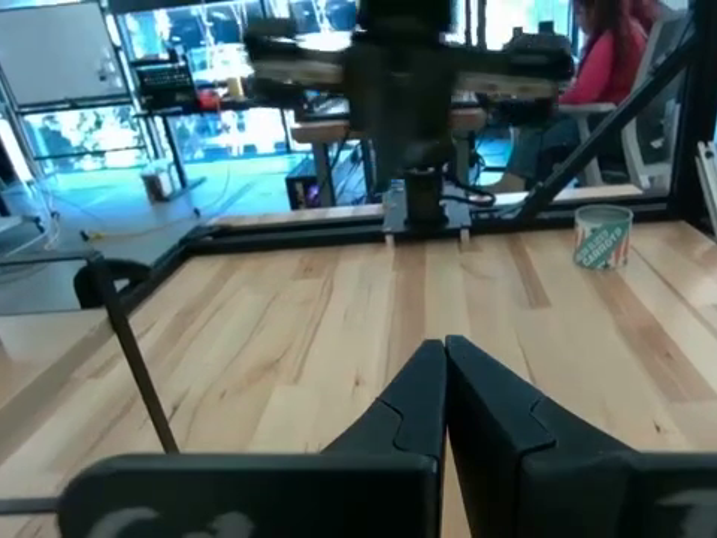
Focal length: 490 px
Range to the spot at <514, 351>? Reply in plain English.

Its depth is about 43.0 cm.

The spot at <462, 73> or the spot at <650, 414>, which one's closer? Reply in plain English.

The spot at <462, 73> sits closer.

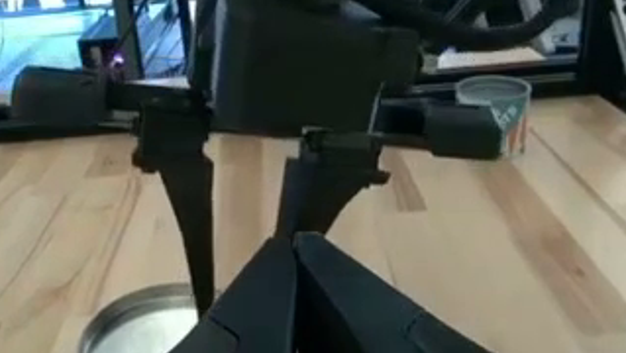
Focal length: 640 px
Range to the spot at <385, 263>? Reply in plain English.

Its depth is about 45.9 cm.

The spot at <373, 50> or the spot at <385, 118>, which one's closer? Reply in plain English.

The spot at <373, 50> sits closer.

